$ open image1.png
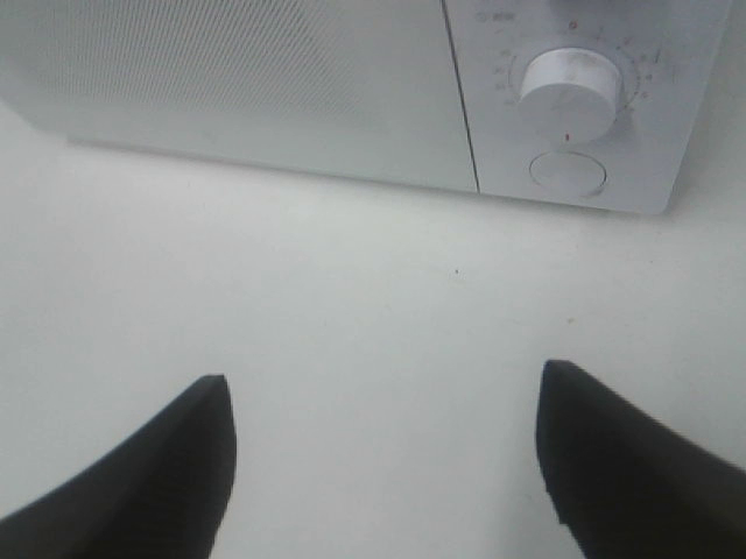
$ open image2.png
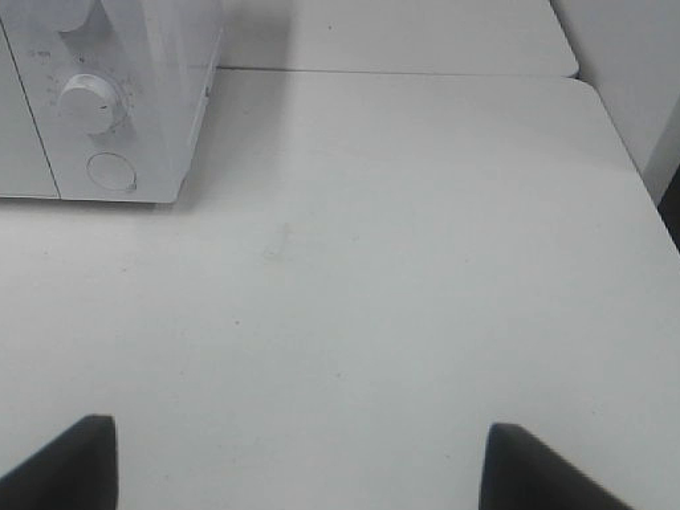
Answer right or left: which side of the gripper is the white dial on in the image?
Left
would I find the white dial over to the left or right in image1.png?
Right
